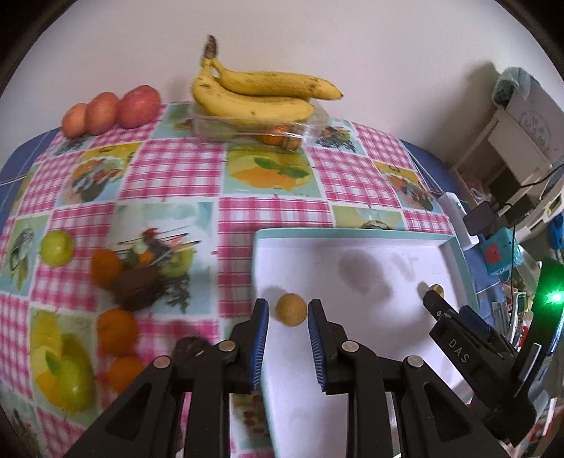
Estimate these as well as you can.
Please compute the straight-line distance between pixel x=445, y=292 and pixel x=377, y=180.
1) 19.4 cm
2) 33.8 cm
1)
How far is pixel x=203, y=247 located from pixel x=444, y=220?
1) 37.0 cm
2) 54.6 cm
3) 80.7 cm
1)
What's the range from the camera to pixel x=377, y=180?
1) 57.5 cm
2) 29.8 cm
2)
